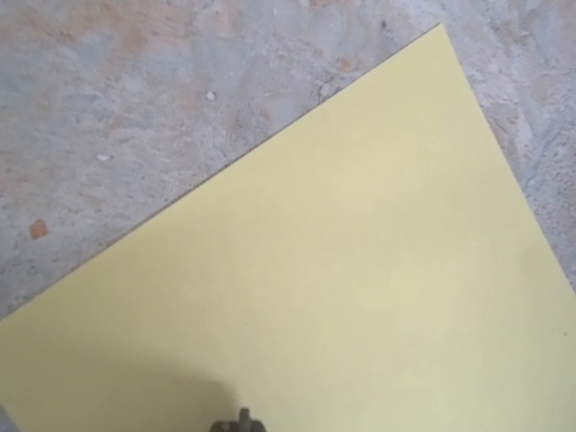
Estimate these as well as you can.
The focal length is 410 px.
distance to the spot at pixel 564,222 minus distance to the spot at pixel 441,357 - 2.8 cm
the spot at pixel 249,387 depth value - 9.3 cm
camera-nearest of the spot at pixel 246,210 and the spot at pixel 556,369 - the spot at pixel 246,210
viewer distance to the spot at pixel 44,417 - 7.4 cm
estimated depth of the spot at pixel 189,247 - 8.8 cm
the spot at pixel 246,210 ↔ the spot at pixel 249,387 distance - 3.8 cm
